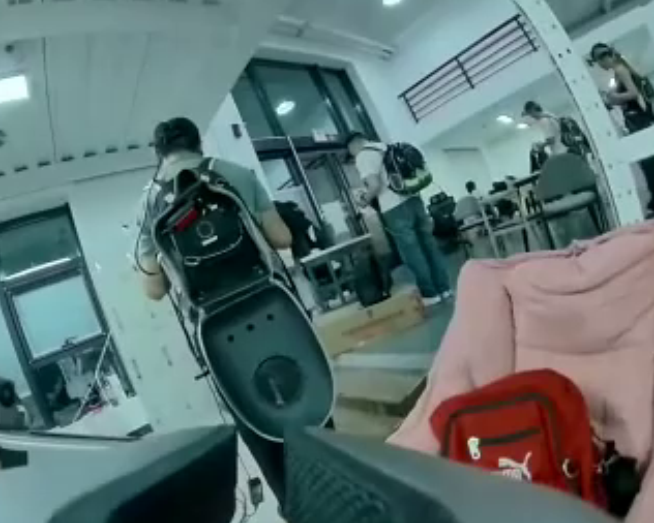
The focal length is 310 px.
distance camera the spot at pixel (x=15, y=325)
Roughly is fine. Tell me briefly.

The spot at pixel (x=15, y=325) appears at a camera distance of 2.1 metres.

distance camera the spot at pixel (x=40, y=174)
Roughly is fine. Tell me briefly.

The spot at pixel (x=40, y=174) appears at a camera distance of 2.3 metres.

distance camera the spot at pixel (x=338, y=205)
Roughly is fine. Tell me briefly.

The spot at pixel (x=338, y=205) appears at a camera distance of 5.2 metres.

